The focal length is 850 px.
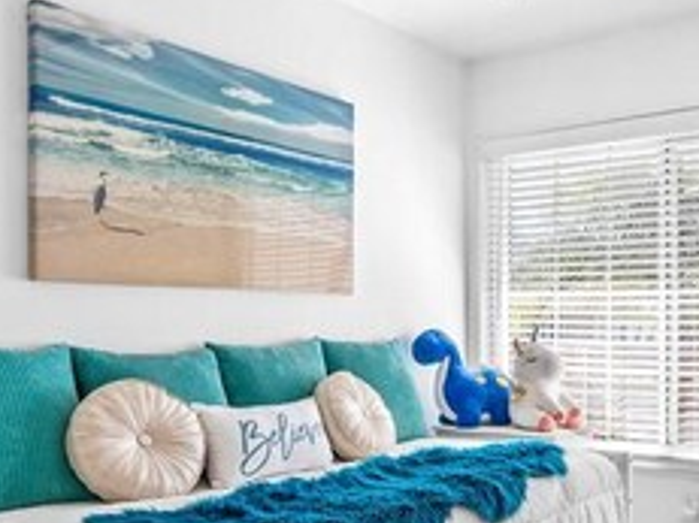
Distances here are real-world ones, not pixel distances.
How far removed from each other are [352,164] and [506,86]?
41.1 inches

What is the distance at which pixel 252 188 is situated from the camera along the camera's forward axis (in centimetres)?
327

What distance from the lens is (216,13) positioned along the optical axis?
3236mm

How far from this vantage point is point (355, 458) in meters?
2.96

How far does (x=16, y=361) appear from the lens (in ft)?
8.10

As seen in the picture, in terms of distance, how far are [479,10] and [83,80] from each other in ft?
5.55

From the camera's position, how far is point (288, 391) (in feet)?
10.0

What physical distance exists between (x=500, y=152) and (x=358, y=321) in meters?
1.17

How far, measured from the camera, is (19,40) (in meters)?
2.75

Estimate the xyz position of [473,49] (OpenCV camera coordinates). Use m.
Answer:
(0.63, -1.01, 4.22)

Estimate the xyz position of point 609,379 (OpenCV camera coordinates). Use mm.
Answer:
(1209, 544, 3765)

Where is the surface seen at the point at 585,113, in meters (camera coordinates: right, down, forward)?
(1.11, -0.68, 3.91)

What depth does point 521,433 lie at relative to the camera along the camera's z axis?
3.37 metres

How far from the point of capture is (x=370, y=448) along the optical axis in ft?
9.79

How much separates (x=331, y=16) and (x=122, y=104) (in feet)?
3.65

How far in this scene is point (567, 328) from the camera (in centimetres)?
393

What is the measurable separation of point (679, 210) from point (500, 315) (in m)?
1.04

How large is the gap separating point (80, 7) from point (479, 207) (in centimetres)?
205
